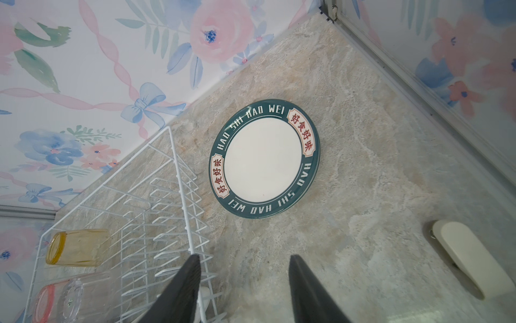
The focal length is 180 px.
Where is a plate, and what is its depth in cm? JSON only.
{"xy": [264, 156], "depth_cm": 32.3}
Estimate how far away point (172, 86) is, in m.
0.479
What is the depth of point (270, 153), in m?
0.319
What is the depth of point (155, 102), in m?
0.501
